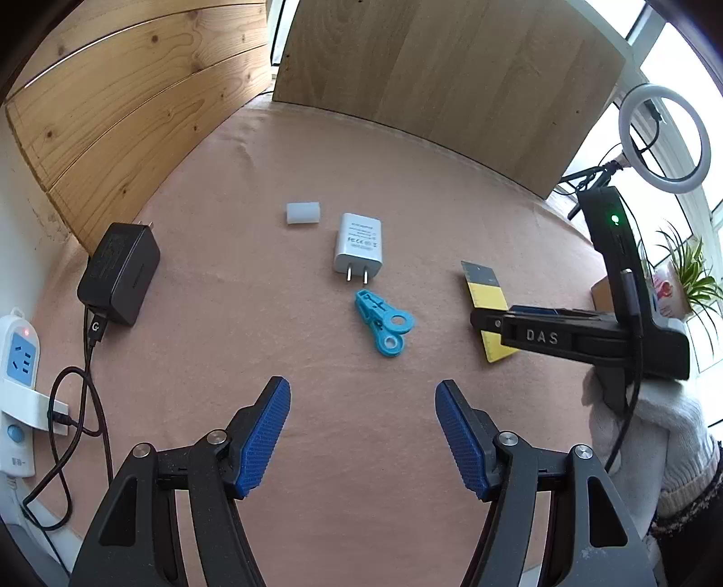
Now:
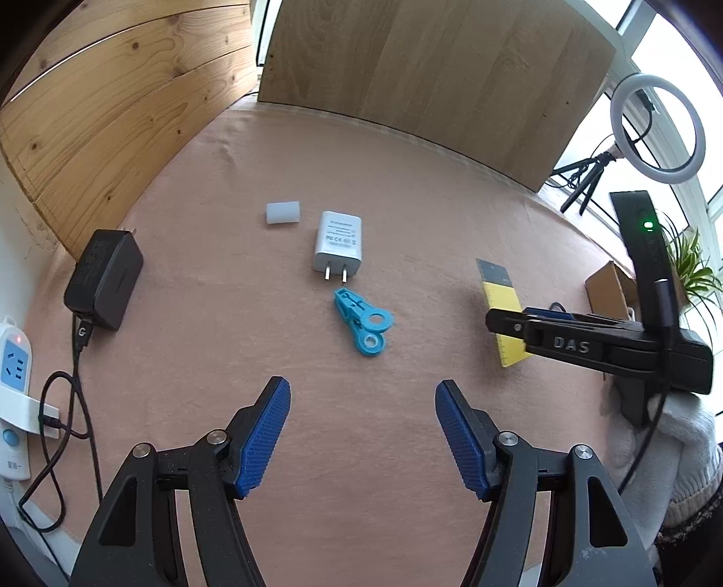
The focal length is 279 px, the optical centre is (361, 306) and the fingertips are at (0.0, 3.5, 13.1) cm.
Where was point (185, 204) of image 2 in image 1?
[202, 200]
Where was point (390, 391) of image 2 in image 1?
[409, 391]
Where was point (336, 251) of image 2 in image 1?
[358, 253]
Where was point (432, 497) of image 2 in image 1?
[446, 495]
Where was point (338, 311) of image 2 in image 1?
[359, 312]
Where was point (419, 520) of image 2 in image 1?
[433, 518]
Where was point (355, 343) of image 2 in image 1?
[375, 344]
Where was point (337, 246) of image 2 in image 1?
[359, 248]
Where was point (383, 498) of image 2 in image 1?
[400, 496]
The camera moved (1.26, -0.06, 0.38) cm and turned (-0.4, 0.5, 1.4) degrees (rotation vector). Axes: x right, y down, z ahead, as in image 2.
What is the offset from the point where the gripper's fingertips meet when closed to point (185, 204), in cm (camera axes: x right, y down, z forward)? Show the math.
In image 1: (202, 200)
Lens distortion: too large to triangulate
Estimated depth ≈ 21.5 cm
Right of the camera ≈ -17.0 cm
Down from the camera ≈ -9.8 cm
Offset = (right, down, depth) - fingertips = (-17.0, -9.8, 21.5) - (0.0, 3.5, 13.1) = (-17.0, -13.3, 8.4) cm
Between the fingers? no
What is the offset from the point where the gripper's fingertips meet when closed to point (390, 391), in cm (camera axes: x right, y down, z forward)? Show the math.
In image 1: (409, 391)
Lens distortion: small
Corrected for the turn = (409, 391) rotated by (0.4, -0.5, -1.4) degrees = (408, 388)
Disparity in x = 408 - 390 = 18 px
Pixels from centre = 408 - 361 = 47 px
Depth = (focal length × move right - pixels from centre × move ahead) / disparity = (279 × 1.26 - 47 × 0.38) / 18 = (351.54 - 17.86) / 18 = 333.68 / 18 = 18.5 cm
Right of the camera ≈ 2.0 cm
Down from the camera ≈ 5.9 cm
Offset = (right, down, depth) - fingertips = (2.0, 5.9, 18.5) - (0.0, 3.5, 13.1) = (2.0, 2.4, 5.4) cm
Between the fingers? no
